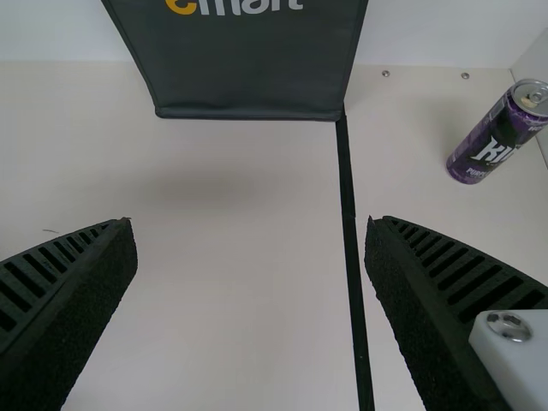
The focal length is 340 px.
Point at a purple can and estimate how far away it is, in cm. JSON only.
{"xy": [518, 116], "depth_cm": 36.8}
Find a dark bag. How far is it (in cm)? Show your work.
Pixel: (216, 59)
Edges: (135, 60), (353, 60)
Size in pixels = 353 − 135 = 218 px
Real size ≈ 28.7 cm
Depth = focal length × real size ÷ size in pixels = 340 × 28.7 ÷ 218 = 44.8 cm
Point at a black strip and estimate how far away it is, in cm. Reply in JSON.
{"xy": [364, 381], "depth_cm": 38.2}
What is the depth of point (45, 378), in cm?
6.8
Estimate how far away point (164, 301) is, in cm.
41.7
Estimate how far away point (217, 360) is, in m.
0.390
